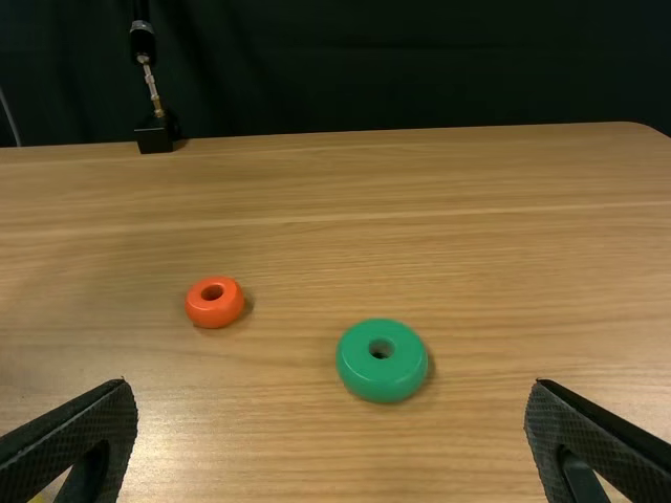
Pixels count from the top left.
**How far apart, point to point, are point 125,428 and point 85,342? Report lengths in centimeters.**
24.7

**Seen from the camera, which is farther off, point 629,199 or point 459,412?**
point 629,199

**I'd like to know which is nearer the camera: point 455,169 or point 203,337.**
point 203,337

